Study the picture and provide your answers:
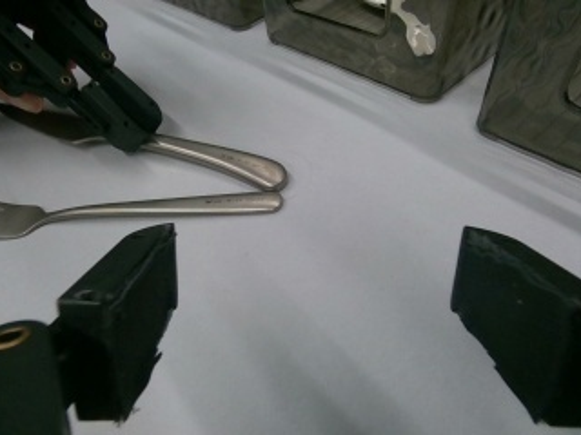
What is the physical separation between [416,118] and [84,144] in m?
0.206

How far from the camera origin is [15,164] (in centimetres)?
24.6

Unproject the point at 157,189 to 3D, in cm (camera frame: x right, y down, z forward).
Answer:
(-7.3, -1.5, 21.4)

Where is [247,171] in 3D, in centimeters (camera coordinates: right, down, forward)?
(-2.3, -2.5, 21.0)

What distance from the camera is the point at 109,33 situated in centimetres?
36.1

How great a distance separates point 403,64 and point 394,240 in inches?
4.40

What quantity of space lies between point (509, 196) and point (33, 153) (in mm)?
278

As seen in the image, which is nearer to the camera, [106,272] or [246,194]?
[106,272]

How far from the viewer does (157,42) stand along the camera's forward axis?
0.334 meters

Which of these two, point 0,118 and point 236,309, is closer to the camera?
point 236,309

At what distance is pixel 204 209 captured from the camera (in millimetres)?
198

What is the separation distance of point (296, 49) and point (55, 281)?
22.3cm

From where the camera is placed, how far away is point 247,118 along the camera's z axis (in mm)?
246

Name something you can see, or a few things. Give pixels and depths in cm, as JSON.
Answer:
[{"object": "spoon", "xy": [220, 158], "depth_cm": 21.7}, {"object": "fork", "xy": [117, 207], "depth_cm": 20.3}]

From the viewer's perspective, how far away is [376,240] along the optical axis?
175 mm

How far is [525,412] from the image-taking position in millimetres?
125

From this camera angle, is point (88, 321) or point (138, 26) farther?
point (138, 26)

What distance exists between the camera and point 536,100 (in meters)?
0.180
